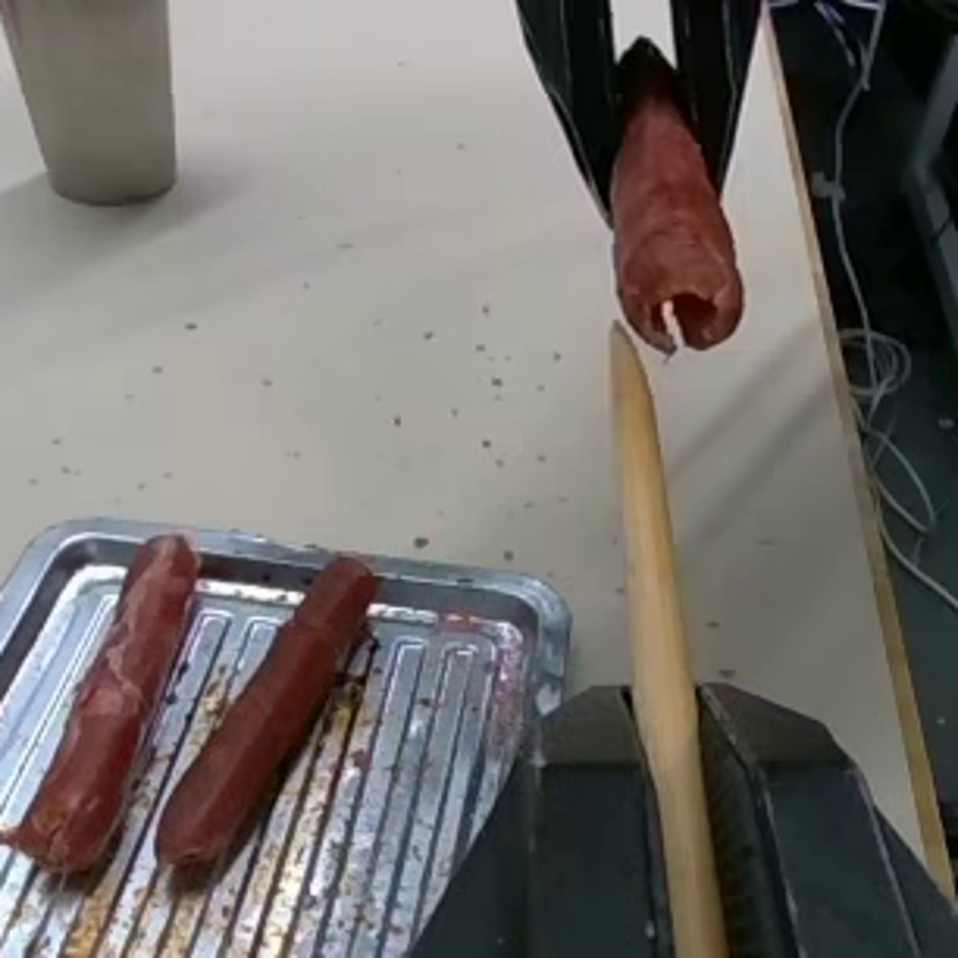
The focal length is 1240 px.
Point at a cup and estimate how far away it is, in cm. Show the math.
Pixel: (92, 57)
Edges: (10, 51), (170, 47)
Span in pixels = √((170 - 10)² + (51 - 47)²) = 160 px
True span ≈ 5.3 cm
Depth = focal length · true span / span in pixels = 1240 · 5.3 / 160 = 41.1 cm
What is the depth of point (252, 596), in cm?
31.5
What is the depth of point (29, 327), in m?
0.404
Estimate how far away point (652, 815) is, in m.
0.074
